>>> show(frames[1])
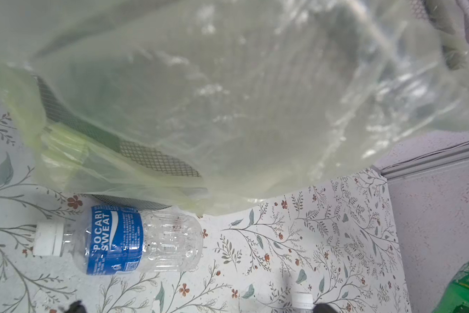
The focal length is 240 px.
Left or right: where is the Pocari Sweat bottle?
Left
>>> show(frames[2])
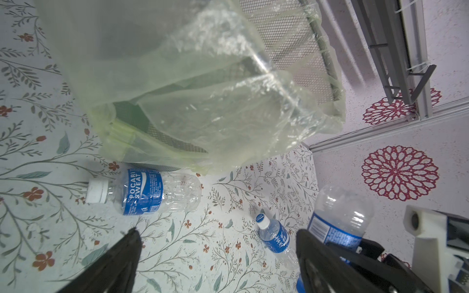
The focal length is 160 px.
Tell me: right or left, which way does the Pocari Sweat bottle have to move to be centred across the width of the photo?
Right
